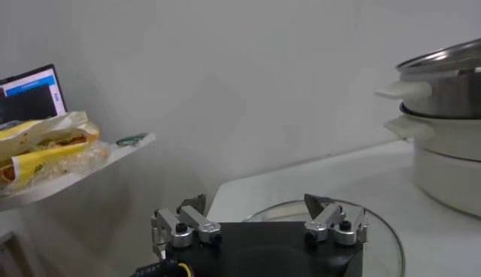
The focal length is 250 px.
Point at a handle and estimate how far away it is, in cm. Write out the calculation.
Pixel: (406, 127)
Endpoints: (388, 121), (432, 136)
Apparent size = sqrt((432 - 388)**2 + (136 - 121)**2) = 46 px
True size ~ 7.5 cm
Depth = focal length * true size / apparent size = 250 * 7.5 / 46 = 40.8 cm
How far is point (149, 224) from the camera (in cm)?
83.8
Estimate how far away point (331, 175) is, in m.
0.587
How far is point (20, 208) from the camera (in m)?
0.890
